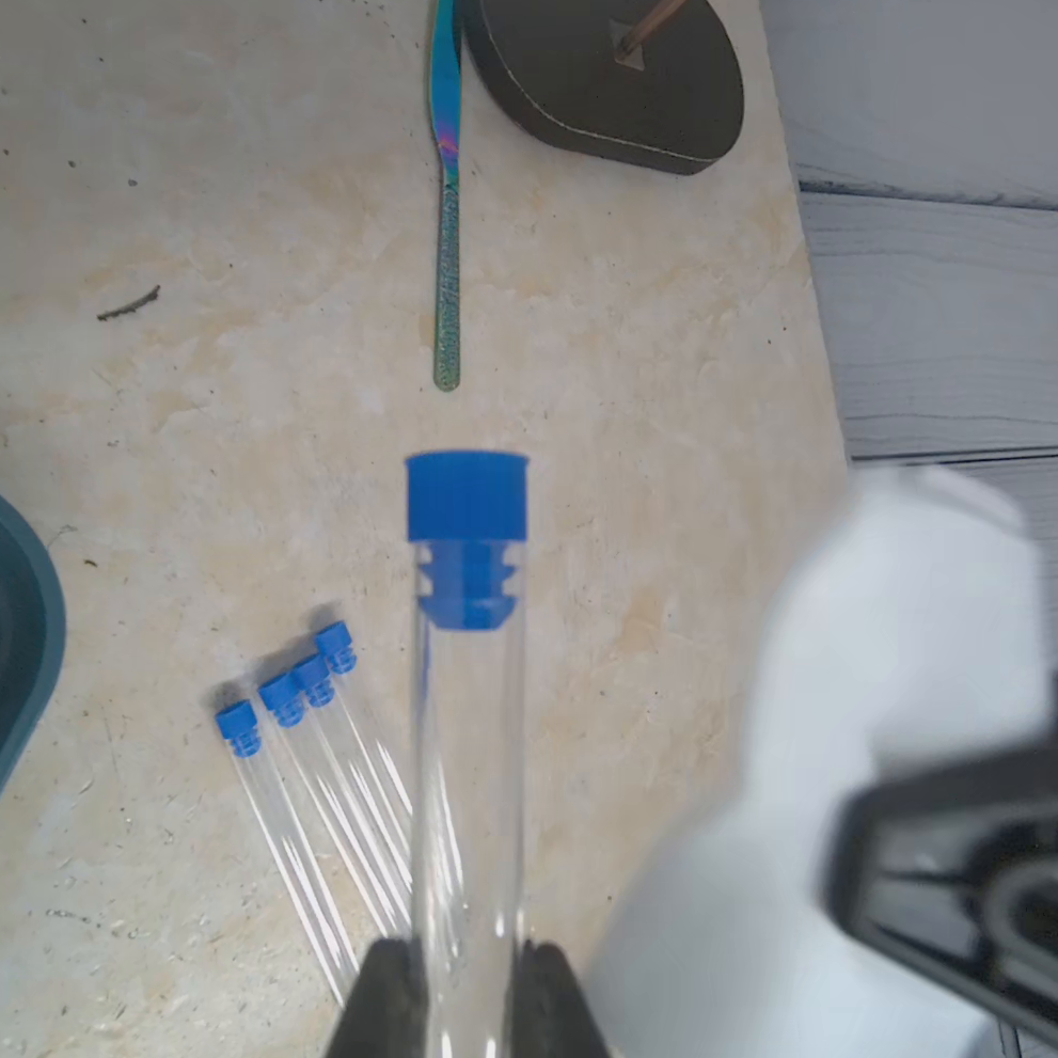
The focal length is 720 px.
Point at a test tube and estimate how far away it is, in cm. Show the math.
Location: (466, 490)
Edge pixels: (416, 806), (522, 806)
Apparent size = 522 - 416 = 106 px
Real size ≈ 1.2 cm
Depth = focal length × real size / apparent size = 720 × 1.2 / 106 = 8.2 cm
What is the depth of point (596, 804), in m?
0.413
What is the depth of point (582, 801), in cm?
40.8
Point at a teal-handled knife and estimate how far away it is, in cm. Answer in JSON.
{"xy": [444, 68], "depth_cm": 39.2}
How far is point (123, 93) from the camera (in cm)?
30.9
